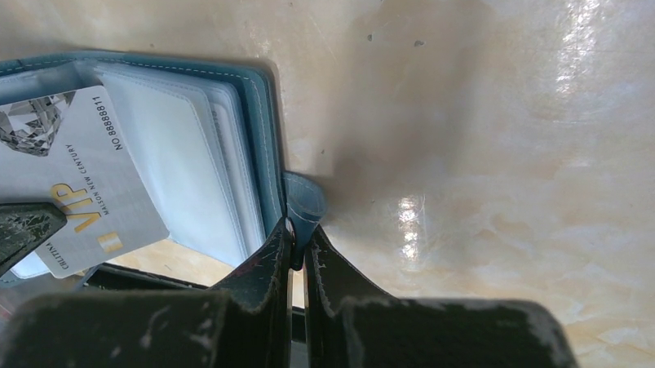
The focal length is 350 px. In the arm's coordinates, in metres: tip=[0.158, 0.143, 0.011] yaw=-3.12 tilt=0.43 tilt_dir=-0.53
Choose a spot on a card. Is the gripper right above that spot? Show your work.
Card: pixel (46, 155)
Spot straight below the gripper: (302, 219)
Gap right in the picture ≈ -0.096 m
Gap up in the picture ≈ 0.028 m
Picture right, in the arm's axes = (cos(yaw), sin(yaw)) = (cos(-3.12), sin(-3.12)) = (-1.000, -0.022)
Picture up, in the arm's axes = (-sin(yaw), cos(yaw)) = (0.022, -1.000)
Move = gap right * picture right + gap up * picture up = -0.096 * (-1.000, -0.022) + 0.028 * (0.022, -1.000) = (0.097, -0.026) m
Target = tip + move = (0.158, 0.143) + (0.097, -0.026) = (0.255, 0.117) m
Distance to move = sqrt(0.097^2 + (-0.026)^2) = 0.100 m
Lined up (within 0.02 m)? 0.100 >= 0.02, so no
